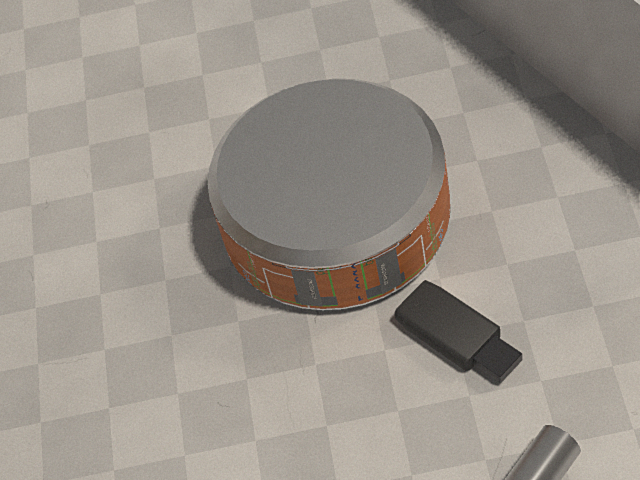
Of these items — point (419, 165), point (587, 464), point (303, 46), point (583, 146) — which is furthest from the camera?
point (303, 46)

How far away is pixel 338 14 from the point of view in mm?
600

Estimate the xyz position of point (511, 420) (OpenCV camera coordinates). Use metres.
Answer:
(0.063, 0.060, 0.478)

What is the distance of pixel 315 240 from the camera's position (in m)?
0.49

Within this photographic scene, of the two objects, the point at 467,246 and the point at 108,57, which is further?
the point at 108,57

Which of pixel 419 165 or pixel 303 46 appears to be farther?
pixel 303 46

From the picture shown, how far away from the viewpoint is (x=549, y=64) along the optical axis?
21.84 inches

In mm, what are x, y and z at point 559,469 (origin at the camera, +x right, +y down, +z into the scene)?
(75, 72, 454)

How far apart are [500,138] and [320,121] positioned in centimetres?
7.4

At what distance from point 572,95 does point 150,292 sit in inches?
6.97

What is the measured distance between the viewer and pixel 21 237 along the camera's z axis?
554 millimetres

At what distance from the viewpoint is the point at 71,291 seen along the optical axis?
53.6 centimetres

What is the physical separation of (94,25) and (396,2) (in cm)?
12.9

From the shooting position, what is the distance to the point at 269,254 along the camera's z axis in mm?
492

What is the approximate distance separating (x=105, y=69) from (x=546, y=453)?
25.7 centimetres

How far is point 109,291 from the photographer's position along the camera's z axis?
0.53m

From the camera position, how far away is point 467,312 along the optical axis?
1.628 ft
